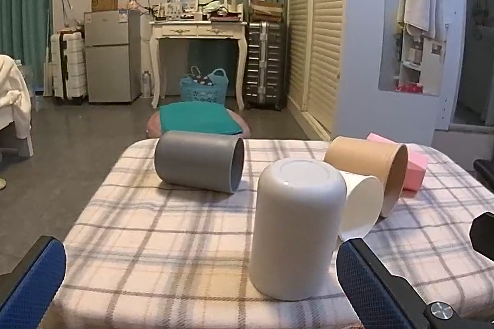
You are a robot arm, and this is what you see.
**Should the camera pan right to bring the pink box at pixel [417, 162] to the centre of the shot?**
yes

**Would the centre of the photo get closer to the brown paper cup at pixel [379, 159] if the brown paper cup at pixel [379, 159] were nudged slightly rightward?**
no

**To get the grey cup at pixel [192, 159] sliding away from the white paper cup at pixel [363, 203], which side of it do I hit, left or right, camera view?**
right

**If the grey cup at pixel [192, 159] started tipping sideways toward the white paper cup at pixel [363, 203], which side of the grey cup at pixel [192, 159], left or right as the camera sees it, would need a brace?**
right

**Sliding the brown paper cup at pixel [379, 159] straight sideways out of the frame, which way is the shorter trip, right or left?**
right

